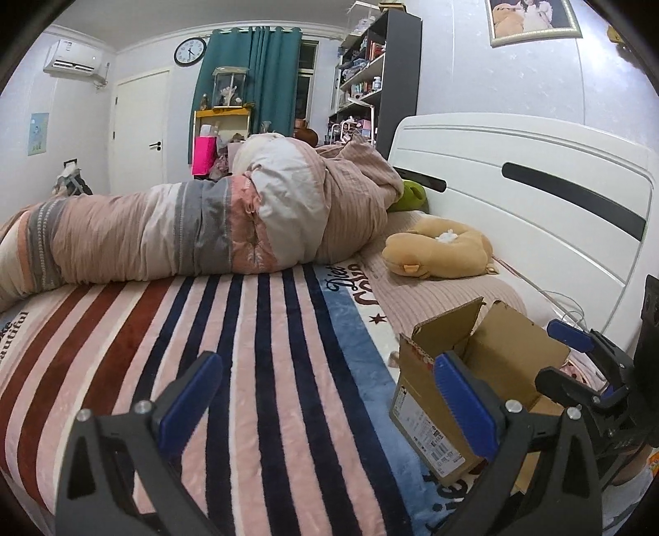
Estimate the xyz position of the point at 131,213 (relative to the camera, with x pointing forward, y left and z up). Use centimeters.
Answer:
(48.3, 50.2, 16.7)

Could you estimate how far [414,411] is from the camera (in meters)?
0.27

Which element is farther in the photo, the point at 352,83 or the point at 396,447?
the point at 352,83

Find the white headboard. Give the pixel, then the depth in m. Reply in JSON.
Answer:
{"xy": [536, 198], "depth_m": 0.526}

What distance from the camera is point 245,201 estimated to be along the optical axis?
592 millimetres

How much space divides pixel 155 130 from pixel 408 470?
137.37 inches

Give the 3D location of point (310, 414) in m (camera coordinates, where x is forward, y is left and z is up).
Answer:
(0.328, 0.026, -0.196)

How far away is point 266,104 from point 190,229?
251.7cm

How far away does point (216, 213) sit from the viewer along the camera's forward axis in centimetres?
57.3

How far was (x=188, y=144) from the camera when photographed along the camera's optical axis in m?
2.31

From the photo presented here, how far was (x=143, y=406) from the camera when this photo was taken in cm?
6.2

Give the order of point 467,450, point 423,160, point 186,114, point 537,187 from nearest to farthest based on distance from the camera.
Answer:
1. point 467,450
2. point 537,187
3. point 423,160
4. point 186,114

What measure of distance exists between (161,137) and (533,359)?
3.46 meters

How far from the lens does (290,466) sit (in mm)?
250

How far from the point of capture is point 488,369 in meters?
0.30

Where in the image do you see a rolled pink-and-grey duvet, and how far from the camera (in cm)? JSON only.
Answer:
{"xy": [185, 235], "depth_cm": 54.4}

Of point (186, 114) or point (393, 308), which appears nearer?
point (393, 308)

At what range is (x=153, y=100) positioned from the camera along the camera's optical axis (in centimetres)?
187.8

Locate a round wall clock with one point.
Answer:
(190, 52)

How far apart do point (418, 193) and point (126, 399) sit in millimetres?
1055
